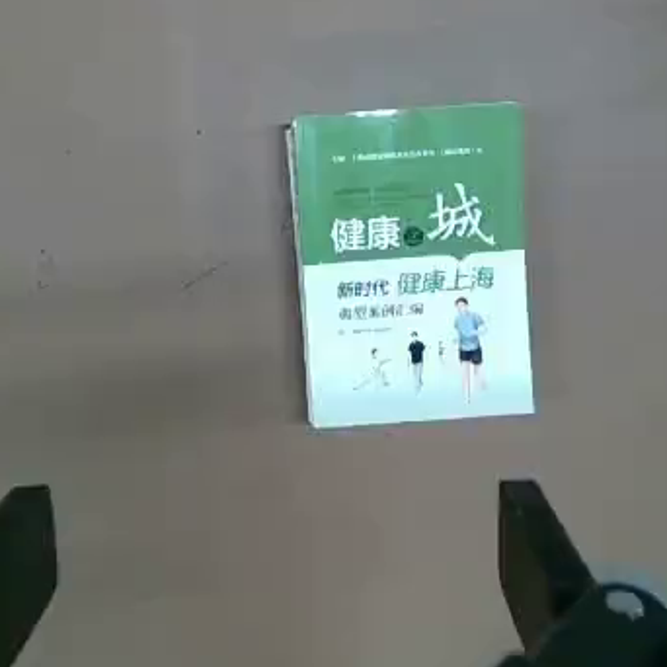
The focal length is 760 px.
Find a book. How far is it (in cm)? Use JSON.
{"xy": [410, 194], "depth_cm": 57.1}
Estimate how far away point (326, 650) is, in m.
0.631
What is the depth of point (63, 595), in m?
0.615
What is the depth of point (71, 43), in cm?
59.5
